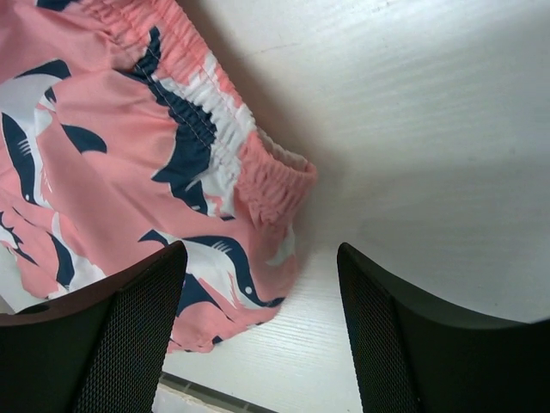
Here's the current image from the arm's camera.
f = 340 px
Operator: Give the pixel coordinates of the gathered waistband.
Robot: 275,176
